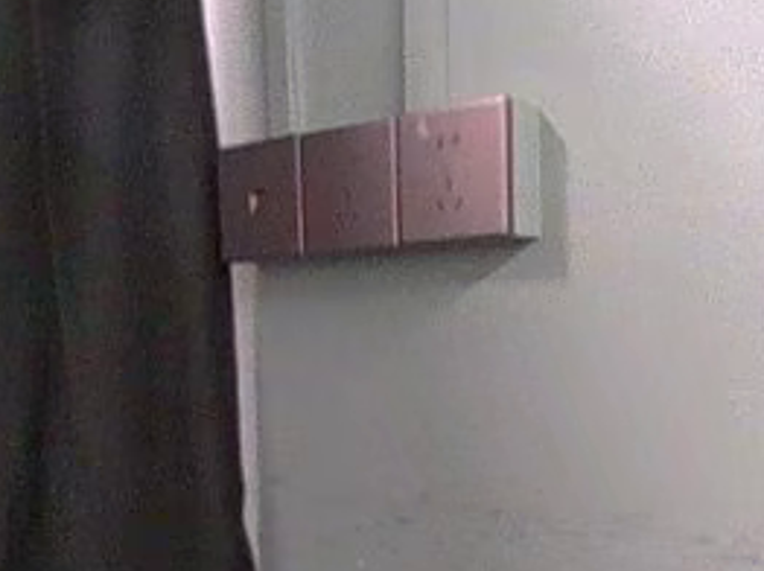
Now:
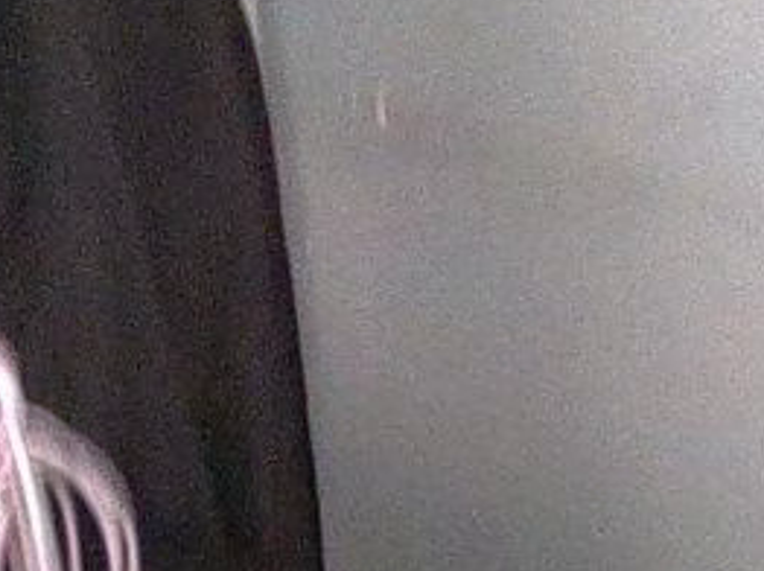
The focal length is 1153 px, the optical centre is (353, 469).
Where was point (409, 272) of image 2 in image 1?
out of view
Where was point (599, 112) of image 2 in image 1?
out of view
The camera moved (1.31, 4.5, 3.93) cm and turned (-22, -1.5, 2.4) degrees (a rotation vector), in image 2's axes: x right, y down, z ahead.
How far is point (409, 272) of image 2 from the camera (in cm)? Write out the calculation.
Same point in image 1: out of view, so can't triangulate
Depth by eye ≈ 87.7 cm
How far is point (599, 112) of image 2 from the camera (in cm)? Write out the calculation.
Same point in image 1: out of view, so can't triangulate
Depth by eye ≈ 72.0 cm
